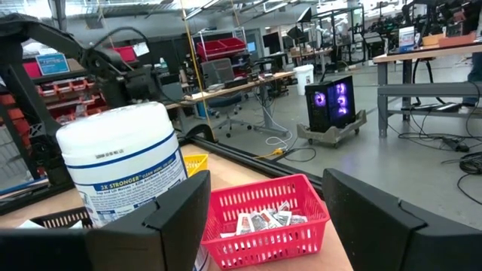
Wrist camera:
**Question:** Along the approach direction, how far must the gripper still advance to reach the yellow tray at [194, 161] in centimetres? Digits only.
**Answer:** 38.6

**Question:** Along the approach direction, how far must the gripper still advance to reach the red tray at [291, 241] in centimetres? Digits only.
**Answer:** 12.5

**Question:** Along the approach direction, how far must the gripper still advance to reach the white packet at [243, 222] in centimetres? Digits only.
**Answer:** 17.7

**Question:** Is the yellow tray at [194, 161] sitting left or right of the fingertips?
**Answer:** left

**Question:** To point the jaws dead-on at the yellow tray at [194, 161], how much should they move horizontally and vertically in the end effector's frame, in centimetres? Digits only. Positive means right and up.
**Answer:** (-11.4, -18.3)

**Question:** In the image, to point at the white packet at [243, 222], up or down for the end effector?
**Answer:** down

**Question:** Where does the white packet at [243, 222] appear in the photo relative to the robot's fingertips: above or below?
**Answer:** below

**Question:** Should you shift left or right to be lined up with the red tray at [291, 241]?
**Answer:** right

